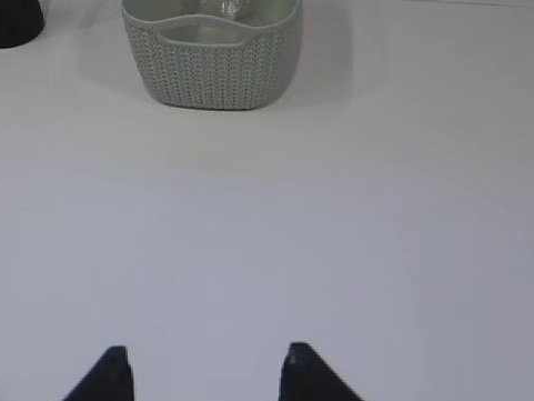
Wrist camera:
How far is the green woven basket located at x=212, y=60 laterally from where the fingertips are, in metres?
Should be 0.015 m right.
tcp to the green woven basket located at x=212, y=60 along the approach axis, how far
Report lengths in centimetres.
Something like 38.4 cm.
